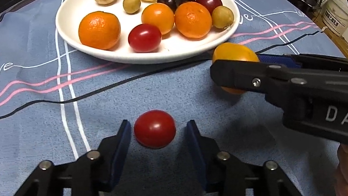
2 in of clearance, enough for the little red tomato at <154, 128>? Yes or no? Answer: Yes.
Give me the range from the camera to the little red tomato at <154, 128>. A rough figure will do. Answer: About 0.11 m.
